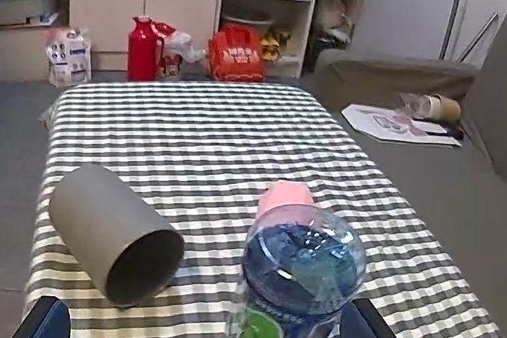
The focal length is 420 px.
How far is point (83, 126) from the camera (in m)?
0.517
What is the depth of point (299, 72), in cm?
217.3
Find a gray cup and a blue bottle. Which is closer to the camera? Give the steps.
Gray cup: at (137, 268), depth ≈ 33.0 cm
Blue bottle: at (301, 259), depth ≈ 21.8 cm
Depths: 21.8 < 33.0
Closer to the camera: blue bottle
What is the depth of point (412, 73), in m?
1.129
